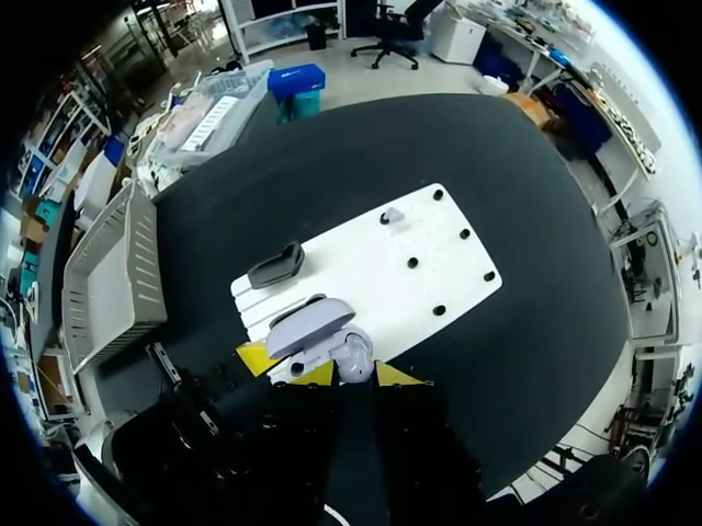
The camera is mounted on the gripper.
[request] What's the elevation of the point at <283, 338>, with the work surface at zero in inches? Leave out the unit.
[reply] 6.0
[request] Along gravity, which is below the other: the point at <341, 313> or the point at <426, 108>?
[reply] point at <426, 108>
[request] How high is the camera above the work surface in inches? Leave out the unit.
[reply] 10.0
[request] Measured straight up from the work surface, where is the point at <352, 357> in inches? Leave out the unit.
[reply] 5.7
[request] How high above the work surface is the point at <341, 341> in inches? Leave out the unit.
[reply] 5.8
